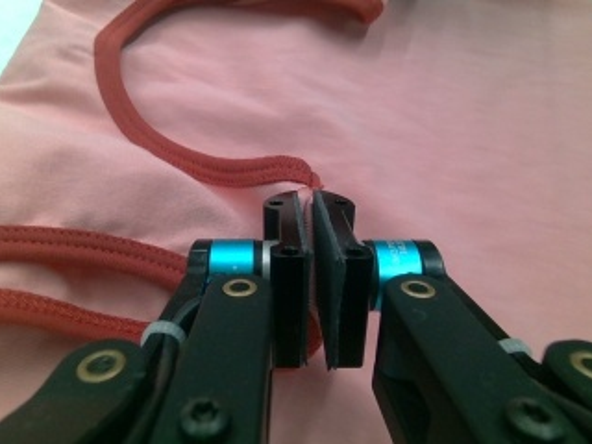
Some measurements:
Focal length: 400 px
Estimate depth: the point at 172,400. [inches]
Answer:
~1.9 inches
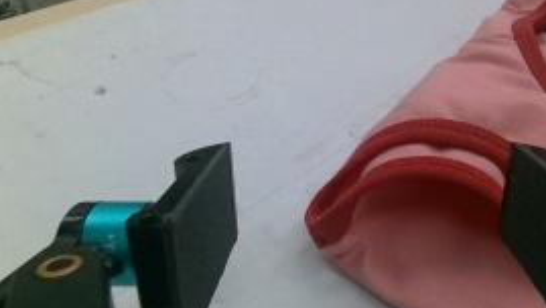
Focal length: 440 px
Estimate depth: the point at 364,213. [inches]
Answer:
~5.4 inches
